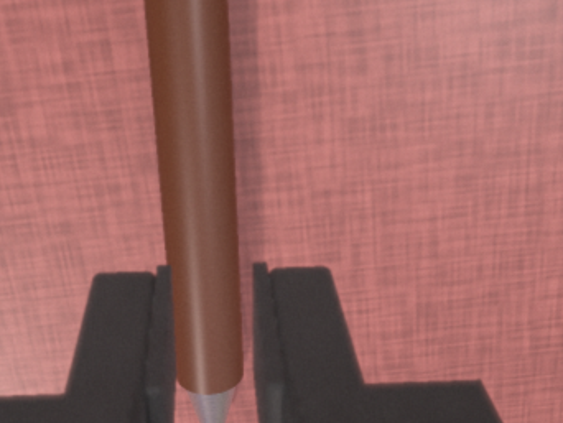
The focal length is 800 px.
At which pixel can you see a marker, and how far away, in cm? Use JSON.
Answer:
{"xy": [191, 79], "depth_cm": 14.4}

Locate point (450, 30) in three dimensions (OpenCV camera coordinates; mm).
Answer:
(34, -36, 161)

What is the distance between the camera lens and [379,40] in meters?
0.160

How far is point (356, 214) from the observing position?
177mm

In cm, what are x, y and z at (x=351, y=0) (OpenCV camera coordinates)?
(1.4, -4.1, 15.6)

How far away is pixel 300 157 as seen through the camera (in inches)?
6.69

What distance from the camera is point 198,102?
0.480 feet

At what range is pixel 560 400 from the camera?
8.11 inches

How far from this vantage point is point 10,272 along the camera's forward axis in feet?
0.577

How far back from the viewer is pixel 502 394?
8.01 inches

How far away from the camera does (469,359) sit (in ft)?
0.649
